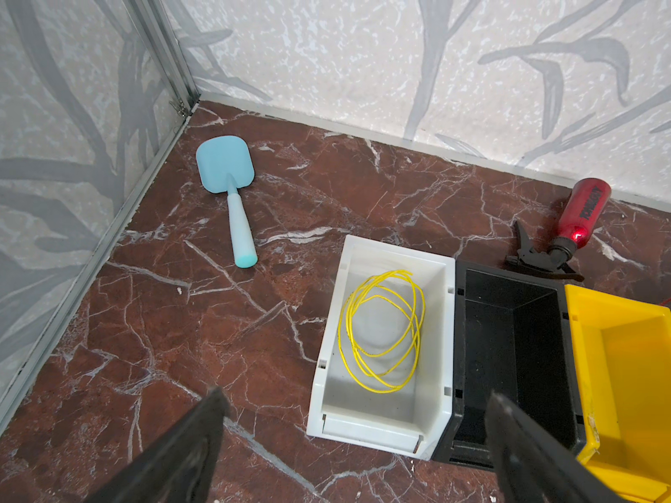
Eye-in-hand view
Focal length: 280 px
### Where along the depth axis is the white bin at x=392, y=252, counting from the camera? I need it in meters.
0.30

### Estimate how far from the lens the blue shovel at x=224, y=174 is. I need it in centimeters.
41

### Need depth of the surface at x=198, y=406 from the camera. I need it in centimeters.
9

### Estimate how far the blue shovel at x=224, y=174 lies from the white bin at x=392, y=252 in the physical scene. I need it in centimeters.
26

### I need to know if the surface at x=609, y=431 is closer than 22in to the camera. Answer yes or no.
yes

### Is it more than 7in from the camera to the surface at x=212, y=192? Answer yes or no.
yes

